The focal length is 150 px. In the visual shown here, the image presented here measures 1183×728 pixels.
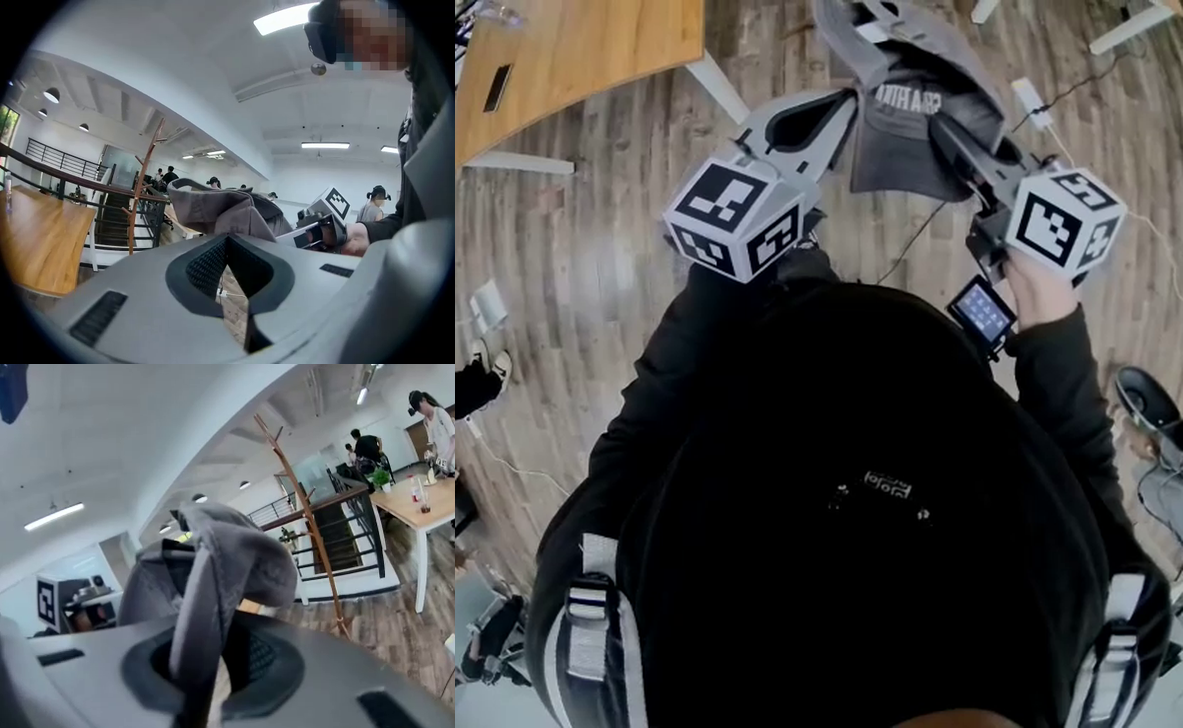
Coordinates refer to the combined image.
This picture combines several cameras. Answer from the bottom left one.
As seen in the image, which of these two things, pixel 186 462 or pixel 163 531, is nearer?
pixel 186 462

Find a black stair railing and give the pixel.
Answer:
[348, 536]

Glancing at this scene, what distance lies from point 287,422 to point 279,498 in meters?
3.62

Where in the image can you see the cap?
(219,569)

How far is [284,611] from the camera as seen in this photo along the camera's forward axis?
5.181 ft

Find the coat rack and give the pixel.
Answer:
(313, 530)

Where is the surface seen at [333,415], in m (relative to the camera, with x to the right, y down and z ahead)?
(4.104, -4.814, 3.787)

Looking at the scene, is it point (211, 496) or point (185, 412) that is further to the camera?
point (211, 496)

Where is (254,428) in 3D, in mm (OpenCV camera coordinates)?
(946, -3864, 4079)

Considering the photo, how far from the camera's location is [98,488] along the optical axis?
9.175 feet

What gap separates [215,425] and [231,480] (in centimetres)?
581.8

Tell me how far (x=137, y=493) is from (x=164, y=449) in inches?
64.15

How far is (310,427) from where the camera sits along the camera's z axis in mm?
4522

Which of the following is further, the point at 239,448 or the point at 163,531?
the point at 163,531

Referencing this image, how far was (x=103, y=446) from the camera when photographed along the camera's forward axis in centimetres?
194.3

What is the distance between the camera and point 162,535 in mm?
6866

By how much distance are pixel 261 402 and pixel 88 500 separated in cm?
423.1

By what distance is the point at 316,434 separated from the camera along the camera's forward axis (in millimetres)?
4656

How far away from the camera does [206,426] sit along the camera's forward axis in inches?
55.31

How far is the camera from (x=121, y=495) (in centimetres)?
335.1
